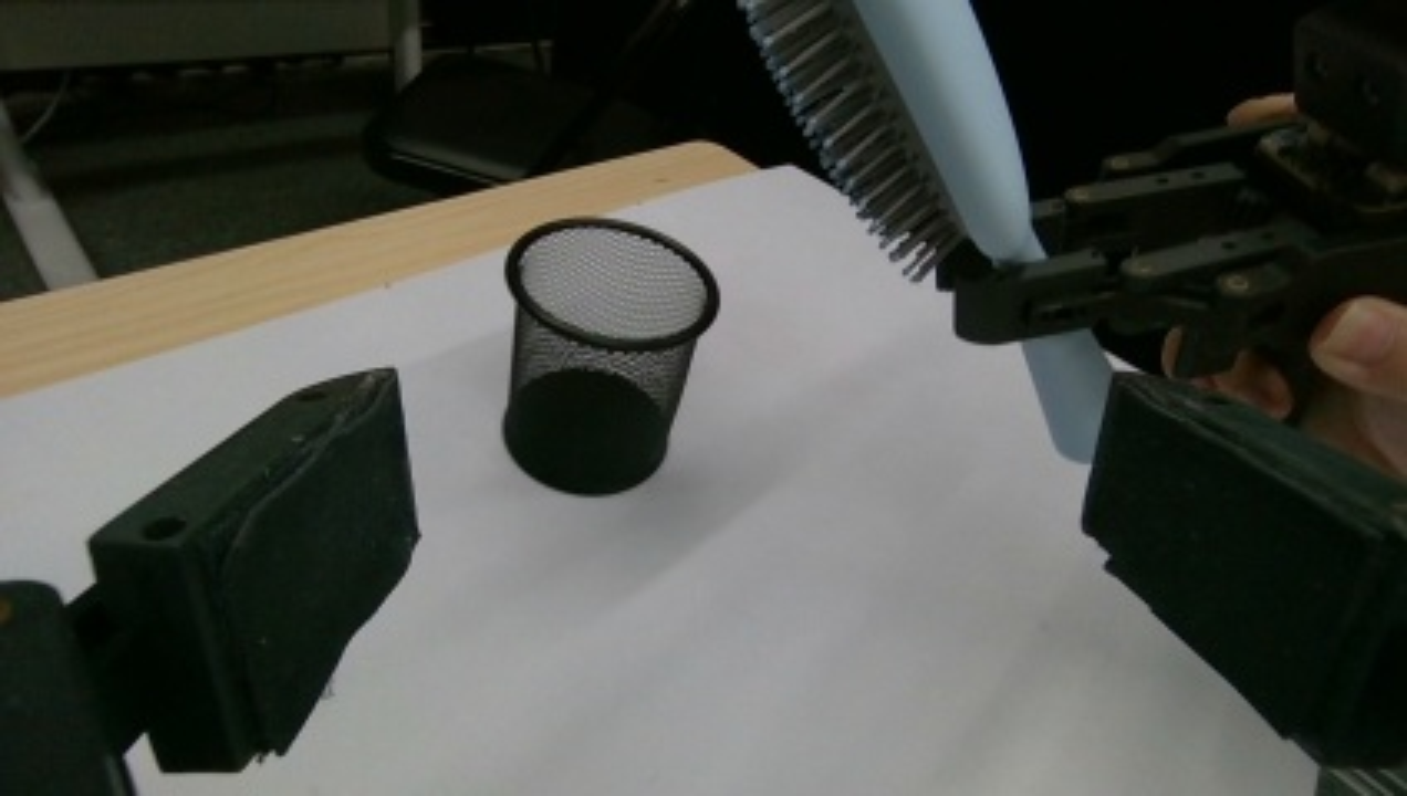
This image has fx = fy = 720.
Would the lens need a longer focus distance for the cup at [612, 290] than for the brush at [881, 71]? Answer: yes
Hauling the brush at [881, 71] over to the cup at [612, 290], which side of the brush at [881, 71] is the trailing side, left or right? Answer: right
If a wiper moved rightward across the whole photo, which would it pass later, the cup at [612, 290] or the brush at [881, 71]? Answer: the brush
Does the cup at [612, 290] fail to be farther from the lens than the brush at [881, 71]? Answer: no
